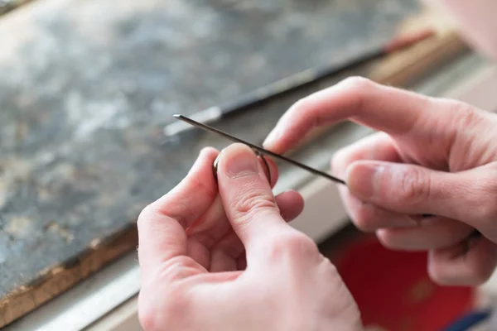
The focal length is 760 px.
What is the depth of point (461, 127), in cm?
34.7
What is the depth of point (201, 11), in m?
0.49
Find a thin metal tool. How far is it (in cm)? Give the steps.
Pixel: (295, 83)
Edge pixels: (166, 129), (434, 33)
Size in pixels = sqrt((434 - 166)**2 + (129 - 33)**2) = 285 px
Real size ~ 16.2 cm
Depth = focal length * real size / size in pixels = 760 * 16.2 / 285 = 43.2 cm
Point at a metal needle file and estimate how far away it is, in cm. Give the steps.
Pixel: (258, 149)
Edge pixels: (174, 116), (345, 184)
Size in pixels = sqrt((345 - 174)**2 + (184 - 116)**2) = 184 px
Real size ~ 7.4 cm
Depth = focal length * real size / size in pixels = 760 * 7.4 / 184 = 30.6 cm
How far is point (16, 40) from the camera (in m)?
0.46
